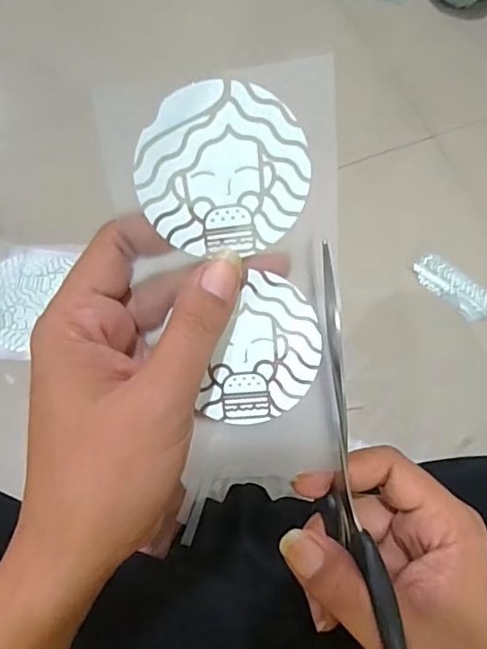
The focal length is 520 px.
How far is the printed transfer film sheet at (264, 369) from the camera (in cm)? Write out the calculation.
Endpoints: (218, 74), (276, 495)
Physical size ≈ 18.0 cm
Size in pixels = √((276 - 218)² + (495 - 74)²) = 425 px
Depth = focal length × physical size / size in pixels = 520 × 18.0 / 425 = 22.0 cm
